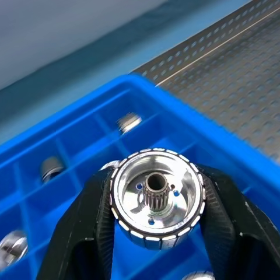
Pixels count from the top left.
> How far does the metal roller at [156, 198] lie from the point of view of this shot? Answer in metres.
The metal roller at [156, 198] is at a depth of 0.081 m.
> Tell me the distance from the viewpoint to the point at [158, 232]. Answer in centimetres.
The camera is separated from the point at [158, 232] by 7.8 cm.
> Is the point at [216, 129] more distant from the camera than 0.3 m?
no
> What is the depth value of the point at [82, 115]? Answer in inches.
The camera sees the point at [82, 115] at a depth of 10.7 in.
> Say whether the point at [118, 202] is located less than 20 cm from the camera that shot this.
yes
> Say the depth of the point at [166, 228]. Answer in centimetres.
Looking through the camera, the point at [166, 228] is about 7.8 cm away.
